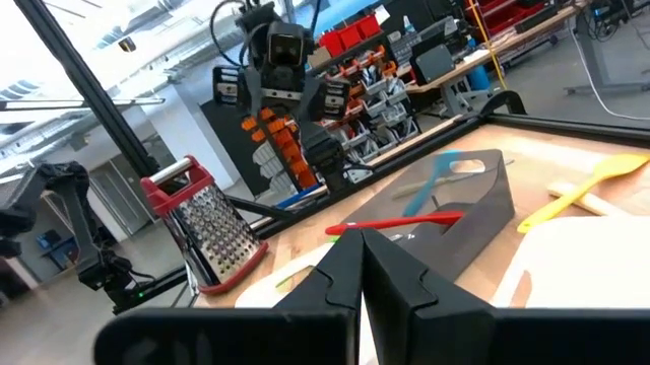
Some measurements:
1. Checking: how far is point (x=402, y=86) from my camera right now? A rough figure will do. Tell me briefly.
Point (x=402, y=86) sits about 2.4 meters away.
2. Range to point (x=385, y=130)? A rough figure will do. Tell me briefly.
Maybe 2.5 meters.
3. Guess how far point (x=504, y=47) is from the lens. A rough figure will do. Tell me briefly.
About 2.3 meters from the camera.
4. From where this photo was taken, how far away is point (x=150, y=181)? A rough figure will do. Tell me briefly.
Approximately 0.6 meters.
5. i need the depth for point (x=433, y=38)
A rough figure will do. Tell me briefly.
2.3 meters.
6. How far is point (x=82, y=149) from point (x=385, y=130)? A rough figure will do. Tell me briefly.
The distance is about 4.7 meters.
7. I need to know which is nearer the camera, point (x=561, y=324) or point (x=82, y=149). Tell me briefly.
Going with point (x=561, y=324).
